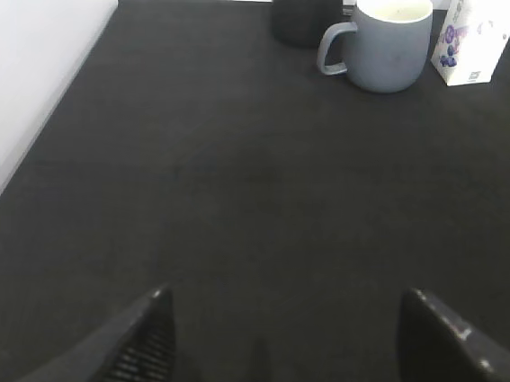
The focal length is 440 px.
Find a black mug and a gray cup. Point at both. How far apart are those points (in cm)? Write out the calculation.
Black mug: pixel (299, 22), depth ≈ 52.5 cm
Gray cup: pixel (387, 39), depth ≈ 44.7 cm
Difference across the image ≈ 9.8 cm
Depth difference = 52.5 − 44.7 = 7.8 cm
Distance = √(difference across the image² + depth difference²) = √(9.8² + 7.8²) = 12.5 cm
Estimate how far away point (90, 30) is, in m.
0.567
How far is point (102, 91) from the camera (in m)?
0.479
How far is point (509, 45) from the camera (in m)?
0.551
